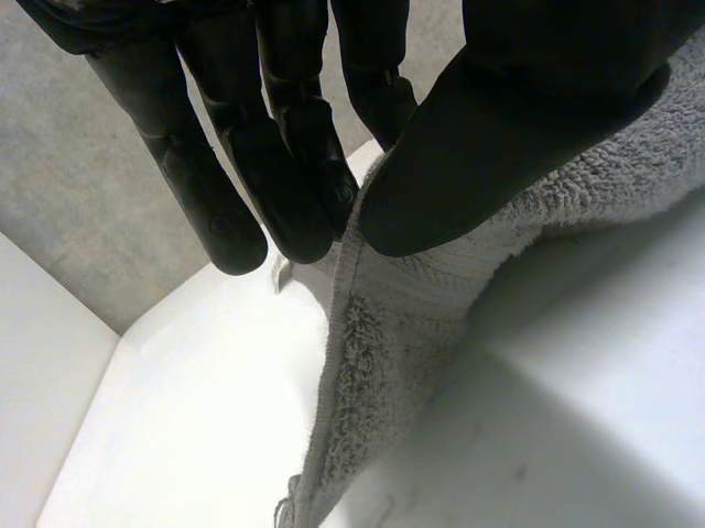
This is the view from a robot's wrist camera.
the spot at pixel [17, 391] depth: 42.5 cm
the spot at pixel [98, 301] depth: 65.2 cm
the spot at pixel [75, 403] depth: 47.8 cm
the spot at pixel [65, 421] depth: 44.9 cm
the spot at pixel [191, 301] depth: 57.5 cm
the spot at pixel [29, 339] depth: 48.5 cm
